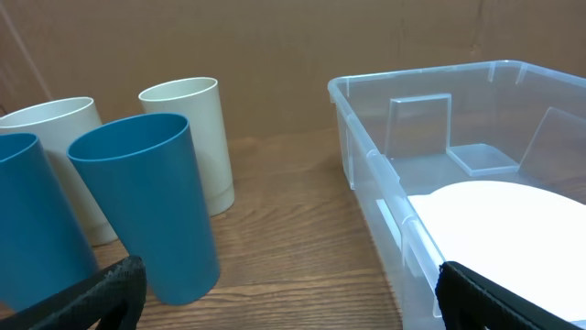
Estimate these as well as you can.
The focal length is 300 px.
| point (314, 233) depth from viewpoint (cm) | 35.1 |
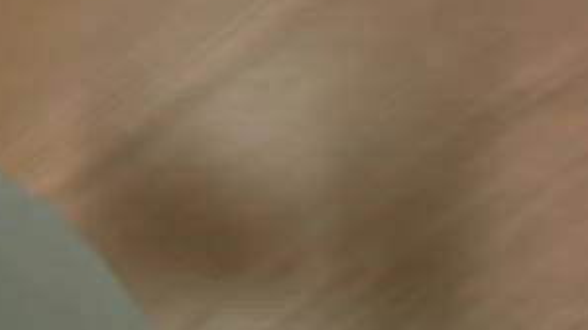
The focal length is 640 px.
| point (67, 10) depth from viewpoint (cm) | 30.3 |
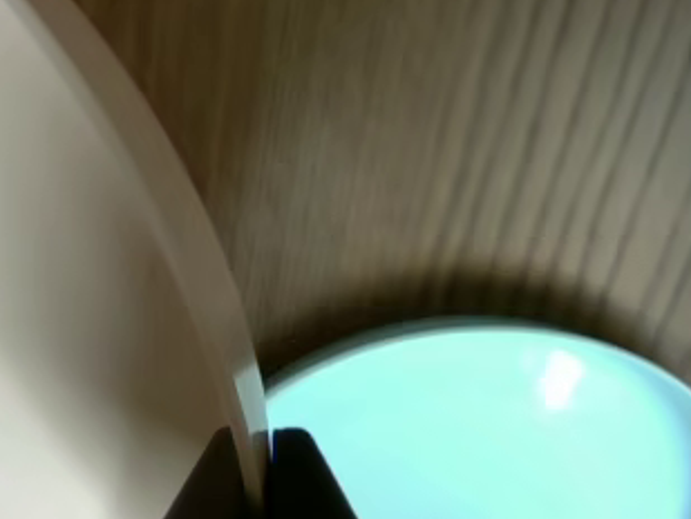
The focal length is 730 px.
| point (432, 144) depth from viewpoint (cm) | 19.4 |
